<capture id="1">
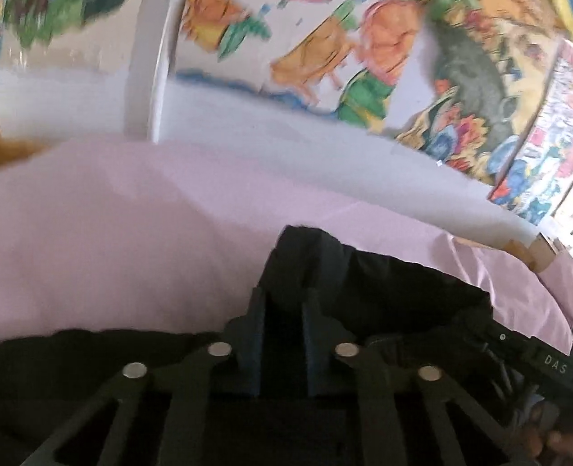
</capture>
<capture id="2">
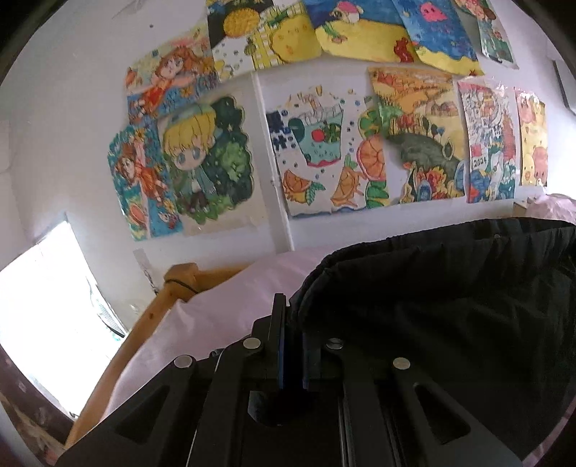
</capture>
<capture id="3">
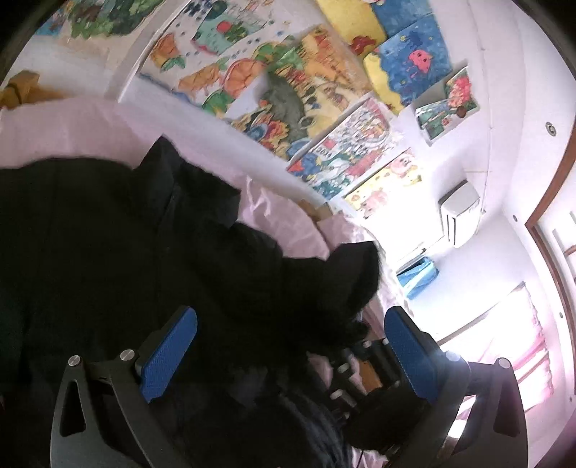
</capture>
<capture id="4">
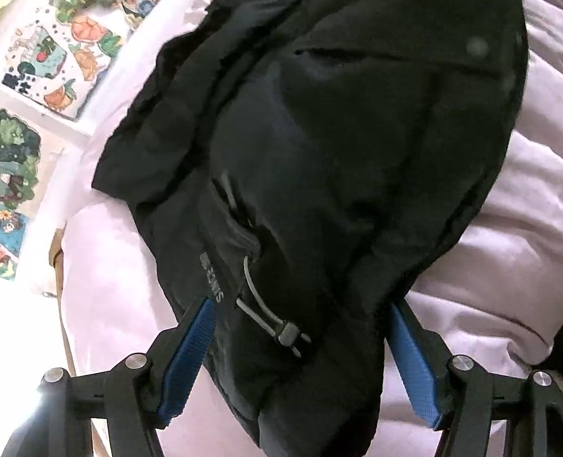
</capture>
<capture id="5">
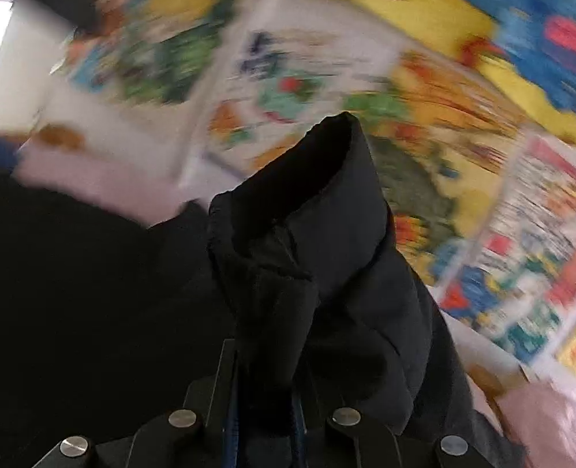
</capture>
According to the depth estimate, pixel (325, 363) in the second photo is 6.5 cm from the camera.
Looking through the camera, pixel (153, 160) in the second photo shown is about 48.5 cm away.
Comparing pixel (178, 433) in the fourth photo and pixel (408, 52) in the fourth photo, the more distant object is pixel (178, 433) in the fourth photo.
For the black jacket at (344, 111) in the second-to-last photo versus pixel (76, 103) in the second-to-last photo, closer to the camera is the black jacket at (344, 111) in the second-to-last photo.
